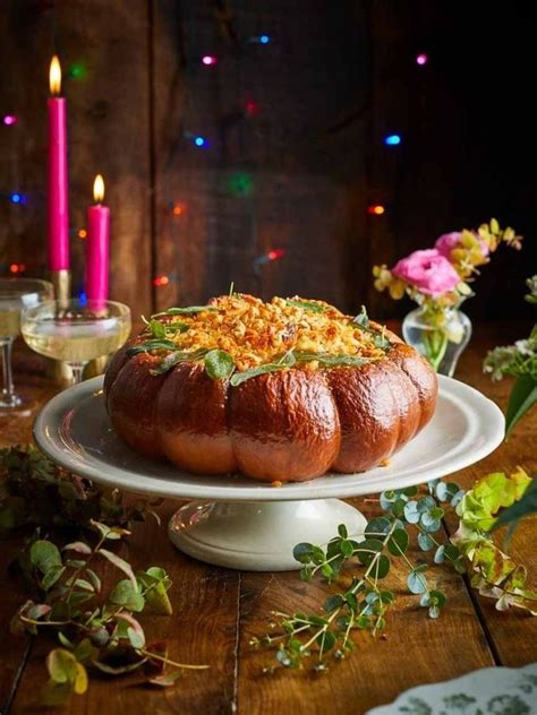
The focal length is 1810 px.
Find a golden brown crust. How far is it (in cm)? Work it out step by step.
Location: (272, 415)
Edge pixels: (111, 418), (433, 411)
Size in the image = √((433 - 111)² + (418 - 411)²) = 322 px
Physical size ≈ 20.9 cm
Depth = focal length × physical size / size in the image = 1810 × 20.9 / 322 = 117.5 cm
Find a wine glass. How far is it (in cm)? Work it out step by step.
Location: (76, 330)
Edge pixels: (23, 333), (129, 328)
Size in the image = √((129 - 23)² + (333 - 328)²) = 106 px
Physical size ≈ 9.5 cm
Depth = focal length × physical size / size in the image = 1810 × 9.5 / 106 = 162.2 cm
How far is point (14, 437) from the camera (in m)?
1.516
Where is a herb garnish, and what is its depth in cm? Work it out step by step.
Location: (331, 359)
Edge pixels: (293, 354), (369, 361)
Size in the image = √((369 - 293)² + (361 - 354)²) = 76 px
Physical size ≈ 5.0 cm
Depth = focal length × physical size / size in the image = 1810 × 5.0 / 76 = 119.1 cm
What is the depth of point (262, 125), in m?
2.221
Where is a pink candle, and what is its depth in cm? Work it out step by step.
Location: (57, 175)
Edge pixels: (54, 56), (59, 268)
Size in the image = √((59 - 54)² + (268 - 56)²) = 212 px
Physical size ≈ 20.3 cm
Depth = focal length × physical size / size in the image = 1810 × 20.3 / 212 = 173.3 cm
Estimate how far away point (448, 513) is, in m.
1.311
